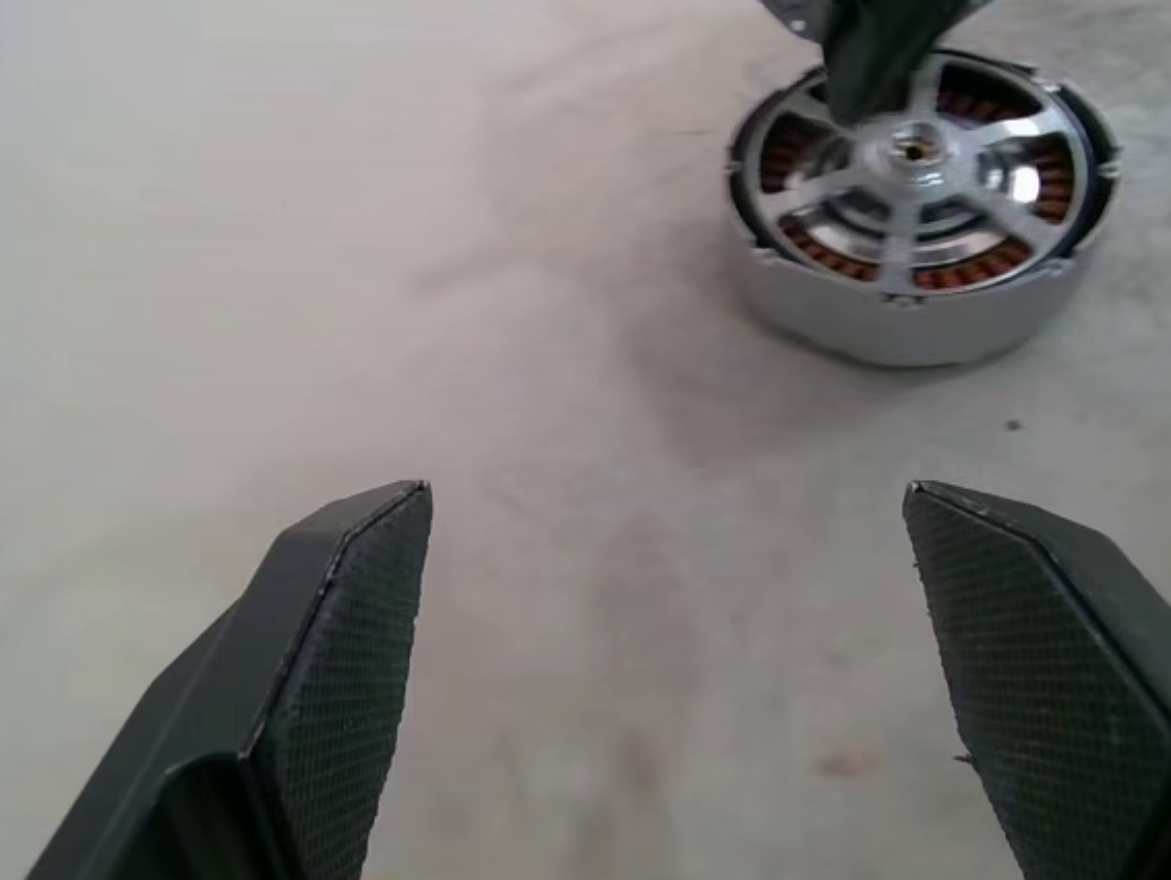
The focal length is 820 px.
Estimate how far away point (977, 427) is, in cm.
17.4
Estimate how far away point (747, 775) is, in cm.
14.4
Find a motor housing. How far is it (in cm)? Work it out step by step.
Pixel: (911, 301)
Opposite edges: (736, 228), (1113, 190)
Size in the image = √((1113 - 736)² + (228 - 190)²) = 379 px
Real size ≈ 7.3 cm
Distance from the camera = focal length × real size / size in the image = 820 × 7.3 / 379 = 15.8 cm
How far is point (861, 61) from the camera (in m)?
0.15
